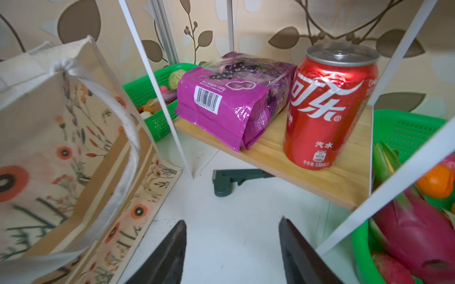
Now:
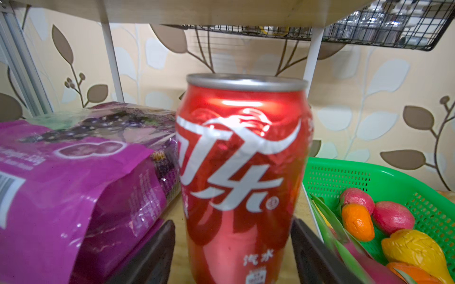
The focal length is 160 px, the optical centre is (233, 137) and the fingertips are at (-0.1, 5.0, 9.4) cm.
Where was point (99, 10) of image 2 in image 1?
out of view
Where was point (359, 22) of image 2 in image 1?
out of view
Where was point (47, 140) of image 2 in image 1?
[217, 78]
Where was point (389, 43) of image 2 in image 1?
out of view
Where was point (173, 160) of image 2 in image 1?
[276, 95]
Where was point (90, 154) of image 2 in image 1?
[242, 88]
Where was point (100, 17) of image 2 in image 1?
out of view
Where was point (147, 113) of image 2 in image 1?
[258, 62]
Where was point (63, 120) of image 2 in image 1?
[216, 66]
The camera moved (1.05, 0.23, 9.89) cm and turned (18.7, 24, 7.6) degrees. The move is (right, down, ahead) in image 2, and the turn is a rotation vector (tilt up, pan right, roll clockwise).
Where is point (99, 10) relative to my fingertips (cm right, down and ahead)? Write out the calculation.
In image 1: out of view, so can't triangulate
Estimated depth: about 16.7 cm
Right of the camera: about -14.1 cm
Down from the camera: about -12.5 cm
From the fingertips = (right, down, depth) - fingertips = (-14.1, -12.5, 16.7) - (-0.1, 5.0, 9.4) = (-14.0, -17.5, 7.3) cm
Is that point where the fingertips would close? no
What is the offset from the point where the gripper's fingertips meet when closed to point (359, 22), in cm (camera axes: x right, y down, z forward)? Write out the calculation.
In image 1: out of view, so can't triangulate
Estimated depth: about 18.9 cm
Right of the camera: about 15.0 cm
Down from the camera: about -12.9 cm
From the fingertips = (right, down, depth) - fingertips = (15.0, -12.9, 18.9) - (-0.1, 5.0, 9.4) = (15.1, -17.9, 9.5) cm
Is that point where the fingertips would close? no
